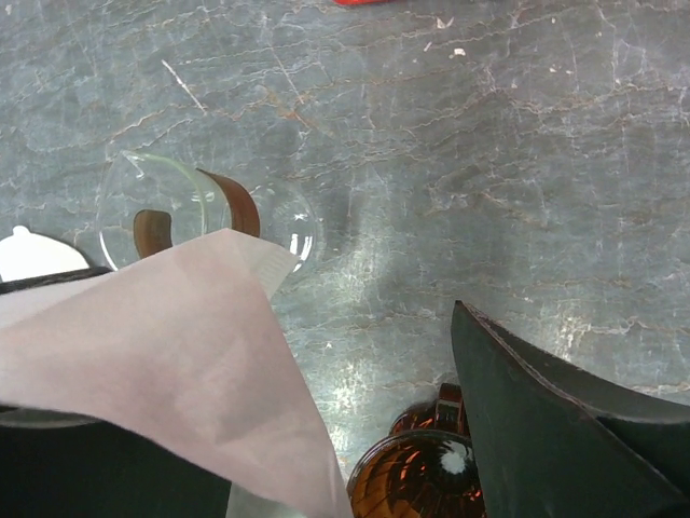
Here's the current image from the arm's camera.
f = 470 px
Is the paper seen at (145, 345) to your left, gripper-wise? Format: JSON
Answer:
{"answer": true}
